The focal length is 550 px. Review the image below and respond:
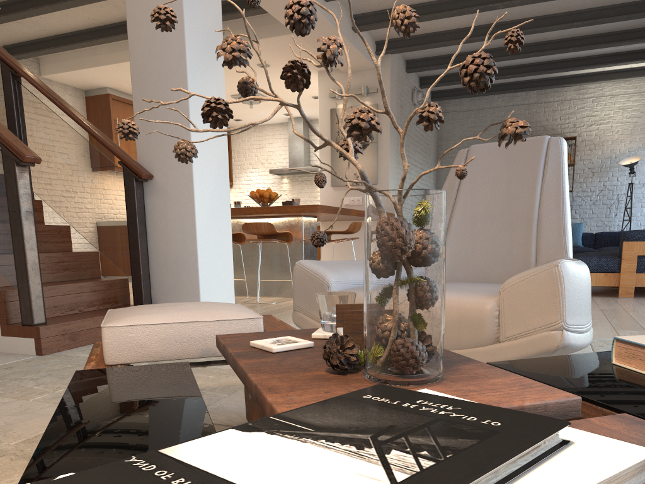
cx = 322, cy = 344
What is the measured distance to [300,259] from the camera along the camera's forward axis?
5670 millimetres

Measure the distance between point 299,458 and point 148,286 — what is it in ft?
12.2

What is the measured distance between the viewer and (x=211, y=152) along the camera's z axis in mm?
3754

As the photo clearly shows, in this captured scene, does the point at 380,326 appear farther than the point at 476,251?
No

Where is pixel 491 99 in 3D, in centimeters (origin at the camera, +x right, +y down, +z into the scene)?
(297, -429, 965)

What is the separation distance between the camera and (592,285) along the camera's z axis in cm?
537

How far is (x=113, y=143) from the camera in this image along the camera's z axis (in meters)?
3.72

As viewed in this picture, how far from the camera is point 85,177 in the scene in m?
3.83

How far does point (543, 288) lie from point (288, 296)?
14.5ft

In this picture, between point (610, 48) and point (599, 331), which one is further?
point (610, 48)

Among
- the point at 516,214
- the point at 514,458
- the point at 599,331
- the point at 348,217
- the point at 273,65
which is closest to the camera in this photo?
the point at 514,458

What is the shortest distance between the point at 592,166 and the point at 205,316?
31.7 feet

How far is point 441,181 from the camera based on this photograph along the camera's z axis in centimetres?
1021

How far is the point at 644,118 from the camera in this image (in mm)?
8855

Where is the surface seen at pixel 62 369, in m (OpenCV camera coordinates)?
(-1.26, 0.12, 2.66)

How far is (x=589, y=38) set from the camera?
6856 millimetres

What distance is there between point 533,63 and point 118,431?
29.0 feet

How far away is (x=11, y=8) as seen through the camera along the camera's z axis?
5.65m

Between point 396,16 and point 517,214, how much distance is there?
5.50 ft

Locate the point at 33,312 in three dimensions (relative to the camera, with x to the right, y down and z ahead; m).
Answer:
(-1.57, -0.17, 2.98)

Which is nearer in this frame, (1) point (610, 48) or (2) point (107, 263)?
(1) point (610, 48)

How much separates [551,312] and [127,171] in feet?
10.1

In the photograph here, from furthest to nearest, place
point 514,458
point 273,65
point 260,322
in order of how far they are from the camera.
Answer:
point 273,65, point 260,322, point 514,458
